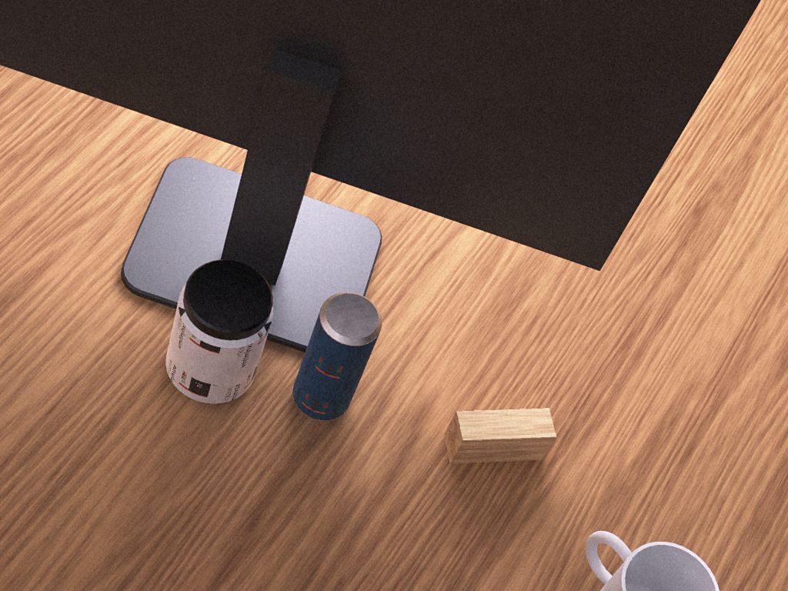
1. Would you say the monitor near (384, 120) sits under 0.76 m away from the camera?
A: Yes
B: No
B
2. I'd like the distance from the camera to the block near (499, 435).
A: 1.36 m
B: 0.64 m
A
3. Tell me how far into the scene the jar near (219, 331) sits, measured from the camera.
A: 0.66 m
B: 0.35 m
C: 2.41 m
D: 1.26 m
D
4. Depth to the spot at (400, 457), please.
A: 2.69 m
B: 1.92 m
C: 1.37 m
C
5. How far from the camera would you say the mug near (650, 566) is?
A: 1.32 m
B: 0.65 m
A
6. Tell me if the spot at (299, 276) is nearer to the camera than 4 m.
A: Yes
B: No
A
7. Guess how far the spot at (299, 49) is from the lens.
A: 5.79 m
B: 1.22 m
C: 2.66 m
B
